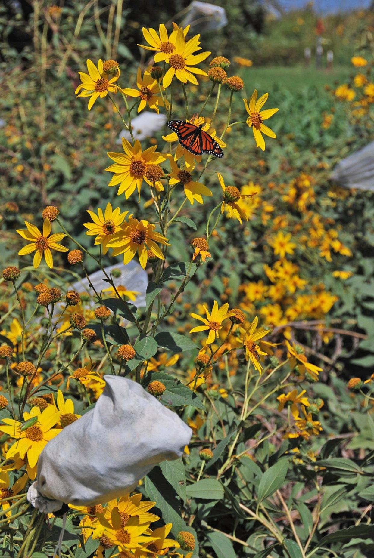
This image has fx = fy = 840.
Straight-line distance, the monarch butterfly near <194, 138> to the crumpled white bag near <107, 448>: 46 cm.
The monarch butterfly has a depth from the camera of 121 cm.
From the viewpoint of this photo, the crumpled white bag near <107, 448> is 102 cm away.
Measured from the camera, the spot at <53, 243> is 130 cm away.
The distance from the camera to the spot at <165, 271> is 130 cm.
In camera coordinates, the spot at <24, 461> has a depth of 118 cm.
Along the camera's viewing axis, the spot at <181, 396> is 123 cm out.
